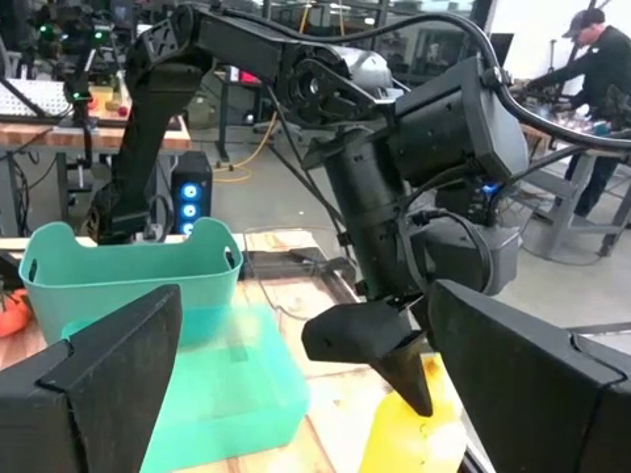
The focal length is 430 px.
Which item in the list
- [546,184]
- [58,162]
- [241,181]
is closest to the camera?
[58,162]

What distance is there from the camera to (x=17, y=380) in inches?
2.20

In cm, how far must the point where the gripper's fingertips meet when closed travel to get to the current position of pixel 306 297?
63.7

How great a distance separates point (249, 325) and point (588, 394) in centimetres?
54.9

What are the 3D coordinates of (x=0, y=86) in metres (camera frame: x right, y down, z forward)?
(-1.182, -0.566, 1.480)

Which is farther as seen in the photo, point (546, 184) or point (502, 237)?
point (546, 184)

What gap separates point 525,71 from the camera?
393.1cm

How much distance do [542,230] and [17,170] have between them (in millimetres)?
3595

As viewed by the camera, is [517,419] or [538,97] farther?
[538,97]

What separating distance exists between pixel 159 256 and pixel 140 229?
53 millimetres

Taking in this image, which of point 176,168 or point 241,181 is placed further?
point 241,181

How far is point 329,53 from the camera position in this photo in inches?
11.87

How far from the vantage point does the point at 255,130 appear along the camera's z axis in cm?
503.8

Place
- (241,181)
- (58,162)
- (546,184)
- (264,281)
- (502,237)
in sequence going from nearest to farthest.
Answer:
(502,237) → (264,281) → (58,162) → (546,184) → (241,181)

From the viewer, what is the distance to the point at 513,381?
0.080 m

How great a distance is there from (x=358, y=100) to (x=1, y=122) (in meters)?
1.671

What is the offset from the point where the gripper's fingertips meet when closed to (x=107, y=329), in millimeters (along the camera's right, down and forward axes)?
(-38, -1, -35)

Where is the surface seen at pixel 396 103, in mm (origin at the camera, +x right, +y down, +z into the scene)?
(54, -91, 295)

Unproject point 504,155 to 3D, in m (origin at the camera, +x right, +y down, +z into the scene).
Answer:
(0.109, -0.047, 0.258)

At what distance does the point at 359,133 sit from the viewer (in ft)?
1.004

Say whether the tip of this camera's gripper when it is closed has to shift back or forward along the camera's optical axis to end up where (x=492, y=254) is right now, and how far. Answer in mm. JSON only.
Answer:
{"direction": "forward", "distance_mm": 166}

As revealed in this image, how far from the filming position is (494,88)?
0.267m

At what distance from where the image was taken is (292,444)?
46.9 cm

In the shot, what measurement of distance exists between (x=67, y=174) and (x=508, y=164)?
288.2 centimetres

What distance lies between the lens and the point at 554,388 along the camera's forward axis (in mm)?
70

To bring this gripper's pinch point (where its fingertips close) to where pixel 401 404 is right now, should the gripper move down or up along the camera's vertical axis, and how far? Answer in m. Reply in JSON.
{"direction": "down", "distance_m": 0.114}

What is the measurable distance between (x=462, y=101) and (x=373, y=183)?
3.08 inches
